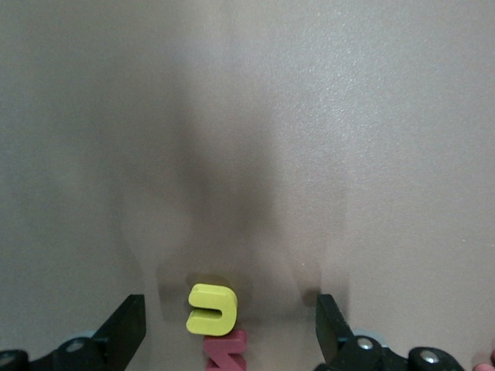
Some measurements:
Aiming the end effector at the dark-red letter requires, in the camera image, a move down.
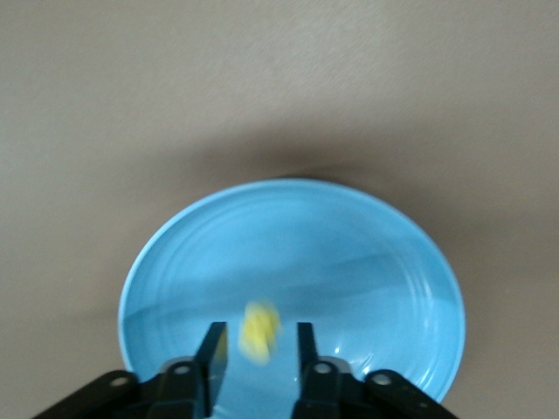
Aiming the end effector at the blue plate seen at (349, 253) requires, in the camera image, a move up.
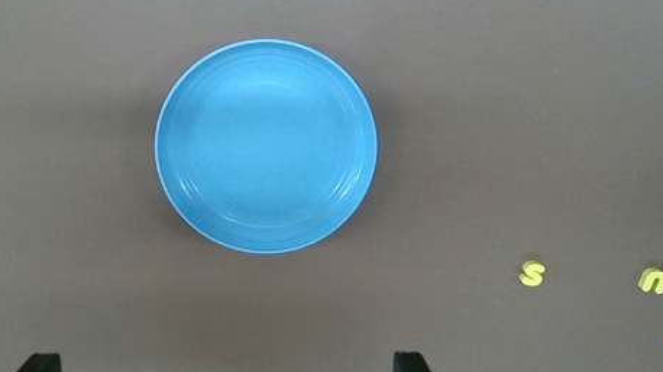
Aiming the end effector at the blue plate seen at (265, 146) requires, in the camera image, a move up.
